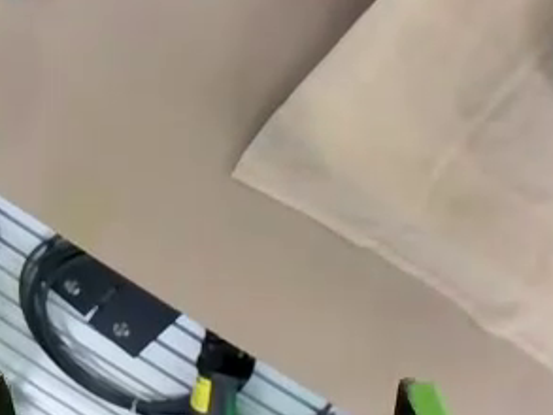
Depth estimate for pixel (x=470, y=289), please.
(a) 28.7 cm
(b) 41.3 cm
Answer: b
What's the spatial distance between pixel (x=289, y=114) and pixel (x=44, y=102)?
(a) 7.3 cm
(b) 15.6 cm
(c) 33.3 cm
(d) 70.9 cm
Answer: b
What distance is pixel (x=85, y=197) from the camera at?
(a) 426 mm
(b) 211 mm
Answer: a
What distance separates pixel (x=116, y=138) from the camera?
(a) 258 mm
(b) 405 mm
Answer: b
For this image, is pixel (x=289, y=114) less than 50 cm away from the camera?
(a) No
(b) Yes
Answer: b
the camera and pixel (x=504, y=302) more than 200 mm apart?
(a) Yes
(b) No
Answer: a
